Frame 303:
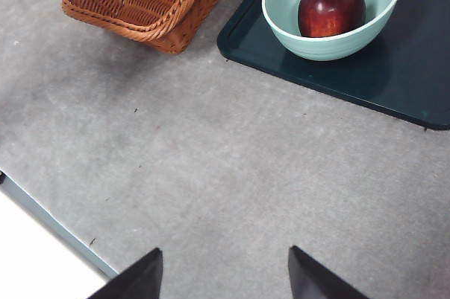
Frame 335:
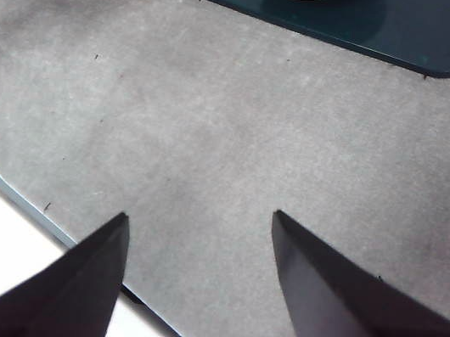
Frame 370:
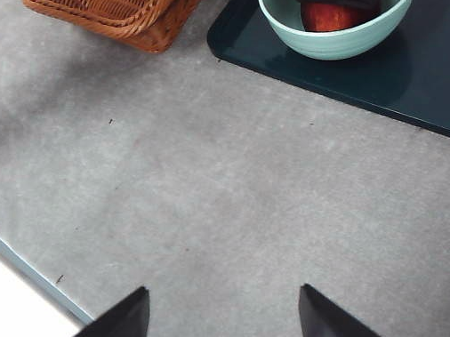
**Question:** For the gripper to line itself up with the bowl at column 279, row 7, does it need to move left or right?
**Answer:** right

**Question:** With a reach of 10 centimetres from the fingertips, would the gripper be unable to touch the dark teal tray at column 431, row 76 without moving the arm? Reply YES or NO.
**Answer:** YES

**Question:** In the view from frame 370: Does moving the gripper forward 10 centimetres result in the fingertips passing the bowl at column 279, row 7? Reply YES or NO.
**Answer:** NO

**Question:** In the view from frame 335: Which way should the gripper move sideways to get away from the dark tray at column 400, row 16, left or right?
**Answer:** left

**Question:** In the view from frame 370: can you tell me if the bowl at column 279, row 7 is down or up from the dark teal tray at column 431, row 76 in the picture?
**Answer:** up

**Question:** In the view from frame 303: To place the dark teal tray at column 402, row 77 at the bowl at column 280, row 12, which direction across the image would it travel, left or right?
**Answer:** left

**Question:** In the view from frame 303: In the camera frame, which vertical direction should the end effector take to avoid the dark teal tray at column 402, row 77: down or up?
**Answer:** down

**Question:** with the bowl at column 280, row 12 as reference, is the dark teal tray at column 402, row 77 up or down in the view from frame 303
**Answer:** down

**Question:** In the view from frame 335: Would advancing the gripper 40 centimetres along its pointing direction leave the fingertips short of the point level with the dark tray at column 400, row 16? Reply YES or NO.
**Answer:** NO

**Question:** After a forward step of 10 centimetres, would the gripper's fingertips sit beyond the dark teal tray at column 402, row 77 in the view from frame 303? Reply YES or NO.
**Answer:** NO

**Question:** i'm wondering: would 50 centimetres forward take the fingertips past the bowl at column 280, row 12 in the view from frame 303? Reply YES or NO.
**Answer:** YES

